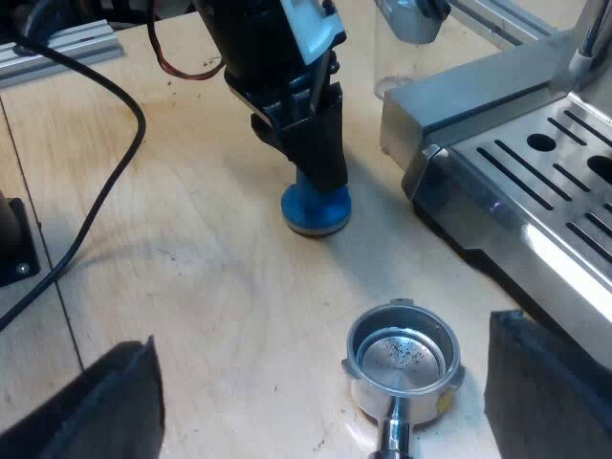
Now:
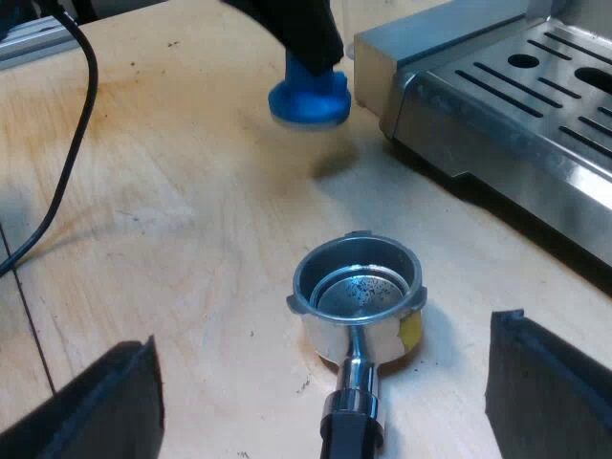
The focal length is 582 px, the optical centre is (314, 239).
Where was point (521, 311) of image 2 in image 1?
hidden
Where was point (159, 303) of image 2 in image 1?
[194, 349]
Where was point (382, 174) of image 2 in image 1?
[401, 231]
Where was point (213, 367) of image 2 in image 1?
[241, 418]
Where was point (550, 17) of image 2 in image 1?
[572, 92]
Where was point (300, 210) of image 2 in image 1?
[323, 263]
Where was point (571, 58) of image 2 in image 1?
[586, 144]
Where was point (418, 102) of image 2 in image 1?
[440, 176]
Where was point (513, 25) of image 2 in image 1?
[536, 95]
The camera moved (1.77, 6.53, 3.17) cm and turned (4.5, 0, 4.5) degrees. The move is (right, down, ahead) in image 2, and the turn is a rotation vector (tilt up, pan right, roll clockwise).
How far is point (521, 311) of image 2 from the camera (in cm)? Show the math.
Same point in image 1: hidden, so can't triangulate
Estimated depth ≈ 29.2 cm
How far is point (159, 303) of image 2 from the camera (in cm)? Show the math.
Same point in image 1: (194, 349)
Lens distortion: small
With the camera's turn undone = (194, 349) rotated by (-4.5, 0, -4.5) degrees = (203, 406)
Shift in y = 406 - 303 = 103 px
Pixels from centre = 406 - 239 = 167 px
Depth = (focal length × move down - pixels from centre × move ahead) / shift = (582 × 6.53 - 167 × 3.17) / 103 = (3800.46 - 529.39) / 103 = 3271.07 / 103 = 31.8 cm
